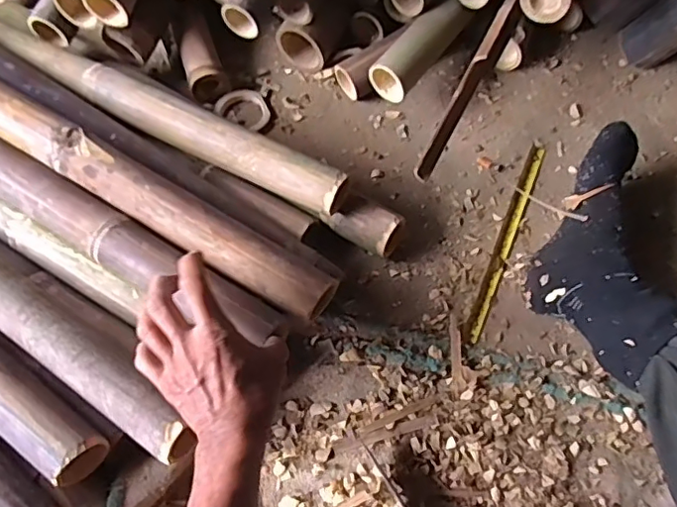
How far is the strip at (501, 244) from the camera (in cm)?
71.5
